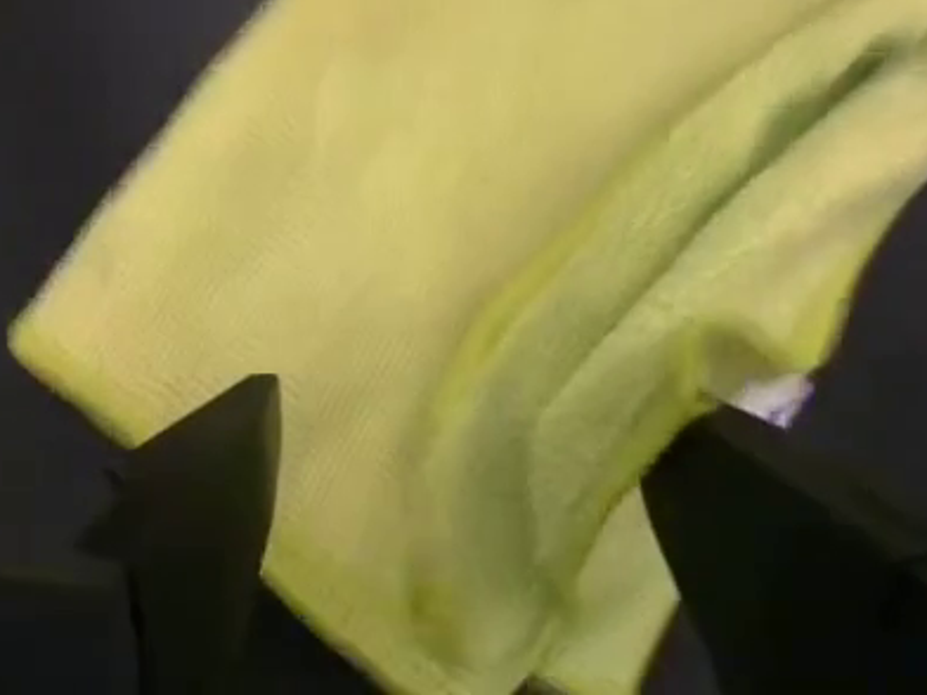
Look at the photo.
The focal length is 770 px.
The approach depth from the fingertips to the towel at pixel x=504, y=206 is about 2.0 inches.
Seen from the wrist camera, the towel at pixel x=504, y=206 is offset from the fingertips by 0.6 inches right.
As shown by the wrist cam, the gripper reaches the towel at pixel x=504, y=206 in aim by moving up.
